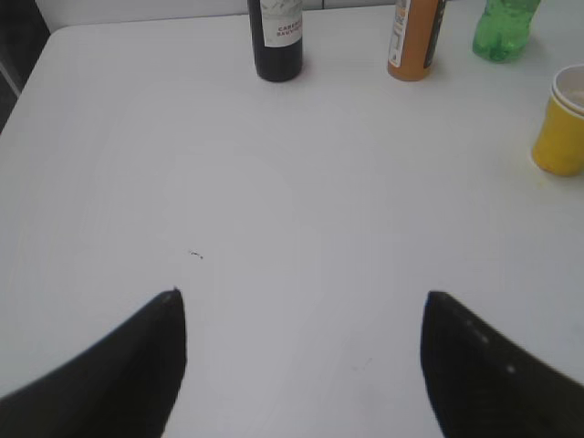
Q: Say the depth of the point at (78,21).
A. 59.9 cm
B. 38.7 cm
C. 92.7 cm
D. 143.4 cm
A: A
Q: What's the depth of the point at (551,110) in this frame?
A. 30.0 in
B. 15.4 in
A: B
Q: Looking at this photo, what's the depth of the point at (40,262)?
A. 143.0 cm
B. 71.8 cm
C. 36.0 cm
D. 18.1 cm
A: C
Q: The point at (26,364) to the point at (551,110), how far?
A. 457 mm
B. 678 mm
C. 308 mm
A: A
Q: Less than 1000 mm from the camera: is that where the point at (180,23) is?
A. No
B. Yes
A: B
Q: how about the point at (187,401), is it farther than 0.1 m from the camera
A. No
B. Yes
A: B
